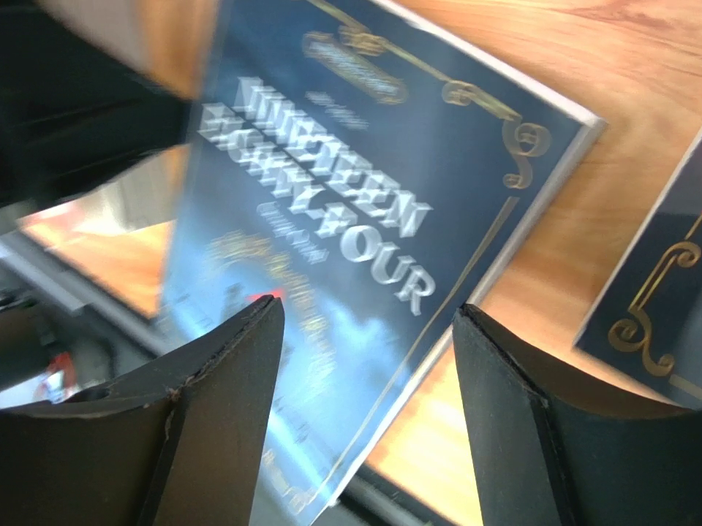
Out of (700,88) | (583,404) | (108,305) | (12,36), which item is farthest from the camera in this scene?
(108,305)

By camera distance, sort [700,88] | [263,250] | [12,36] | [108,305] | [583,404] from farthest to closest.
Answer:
[108,305] > [263,250] > [12,36] > [700,88] > [583,404]

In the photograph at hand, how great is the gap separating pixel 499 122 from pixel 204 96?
126 mm

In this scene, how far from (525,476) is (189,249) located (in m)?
0.193

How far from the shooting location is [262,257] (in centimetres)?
19.9

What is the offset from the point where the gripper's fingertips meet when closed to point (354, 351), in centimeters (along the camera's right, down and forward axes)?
(-0.3, 1.7, 2.7)

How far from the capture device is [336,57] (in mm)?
152

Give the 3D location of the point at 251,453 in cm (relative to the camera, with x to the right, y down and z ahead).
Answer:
(-2.4, 4.7, 11.8)

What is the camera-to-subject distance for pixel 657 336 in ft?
0.390

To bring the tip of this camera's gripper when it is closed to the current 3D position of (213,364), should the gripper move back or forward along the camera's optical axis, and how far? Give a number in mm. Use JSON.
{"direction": "back", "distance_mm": 54}

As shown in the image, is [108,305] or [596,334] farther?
[108,305]

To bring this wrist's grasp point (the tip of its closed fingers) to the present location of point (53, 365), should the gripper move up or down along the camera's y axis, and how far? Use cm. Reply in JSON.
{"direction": "down", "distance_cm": 6.9}

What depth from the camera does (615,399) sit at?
2.89 inches

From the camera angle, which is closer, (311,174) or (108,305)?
(311,174)

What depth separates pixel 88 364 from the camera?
1.239 ft

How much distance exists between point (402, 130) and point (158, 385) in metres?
0.099

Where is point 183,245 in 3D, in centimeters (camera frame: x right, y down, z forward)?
(-8.3, -0.9, 23.7)

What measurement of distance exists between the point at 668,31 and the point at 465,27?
2.14 inches

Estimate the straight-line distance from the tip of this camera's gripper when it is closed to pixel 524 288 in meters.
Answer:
0.054

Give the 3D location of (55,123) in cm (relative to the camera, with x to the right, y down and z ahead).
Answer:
(-10.4, -4.9, 16.8)

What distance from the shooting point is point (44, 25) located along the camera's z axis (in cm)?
15.5

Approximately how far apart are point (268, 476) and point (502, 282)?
0.153 metres

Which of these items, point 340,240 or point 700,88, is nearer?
point 700,88

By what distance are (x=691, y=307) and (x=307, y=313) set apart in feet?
0.416

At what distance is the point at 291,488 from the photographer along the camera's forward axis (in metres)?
0.224

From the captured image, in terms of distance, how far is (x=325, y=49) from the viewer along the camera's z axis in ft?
0.503

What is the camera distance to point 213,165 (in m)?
0.204
